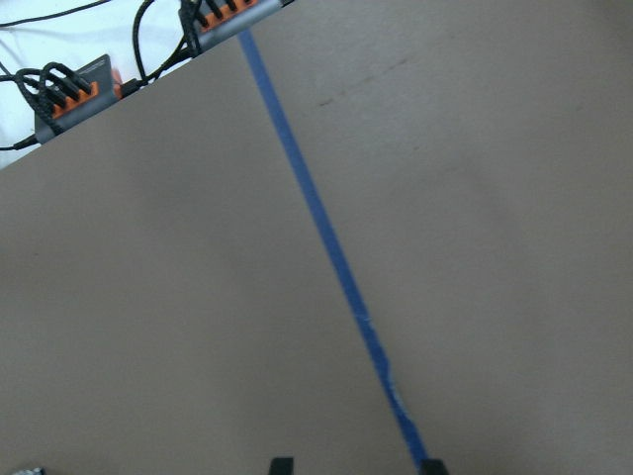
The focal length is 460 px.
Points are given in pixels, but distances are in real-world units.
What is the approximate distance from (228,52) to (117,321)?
0.215 metres

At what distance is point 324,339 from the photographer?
1.007ft

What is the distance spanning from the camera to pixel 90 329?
0.343 m

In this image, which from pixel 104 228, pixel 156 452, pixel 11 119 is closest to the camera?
pixel 156 452

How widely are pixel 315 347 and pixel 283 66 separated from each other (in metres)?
0.199

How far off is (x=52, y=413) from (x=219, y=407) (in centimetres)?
13.4

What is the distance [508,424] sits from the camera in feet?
0.920

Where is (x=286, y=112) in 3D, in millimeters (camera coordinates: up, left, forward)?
(88, 22, 325)

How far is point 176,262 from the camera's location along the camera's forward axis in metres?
0.333

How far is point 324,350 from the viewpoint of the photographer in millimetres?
307

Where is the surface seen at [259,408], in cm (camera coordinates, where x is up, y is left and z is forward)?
(-11.8, 4.0, 31.3)

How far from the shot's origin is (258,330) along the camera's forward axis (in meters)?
0.317

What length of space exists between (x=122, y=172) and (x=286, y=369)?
19.2 cm

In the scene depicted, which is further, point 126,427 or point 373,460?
point 126,427

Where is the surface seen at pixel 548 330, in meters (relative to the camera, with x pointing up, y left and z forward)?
(-0.058, -0.141, 0.280)

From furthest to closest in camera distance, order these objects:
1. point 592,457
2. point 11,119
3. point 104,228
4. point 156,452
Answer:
point 11,119
point 104,228
point 156,452
point 592,457

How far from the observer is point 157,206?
1.113 feet

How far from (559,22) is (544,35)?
12mm

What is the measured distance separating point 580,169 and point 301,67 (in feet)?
0.642

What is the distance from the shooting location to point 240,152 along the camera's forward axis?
0.329m

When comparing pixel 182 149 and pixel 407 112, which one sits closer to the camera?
pixel 407 112

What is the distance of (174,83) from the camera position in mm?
344

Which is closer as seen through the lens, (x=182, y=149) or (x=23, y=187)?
(x=182, y=149)
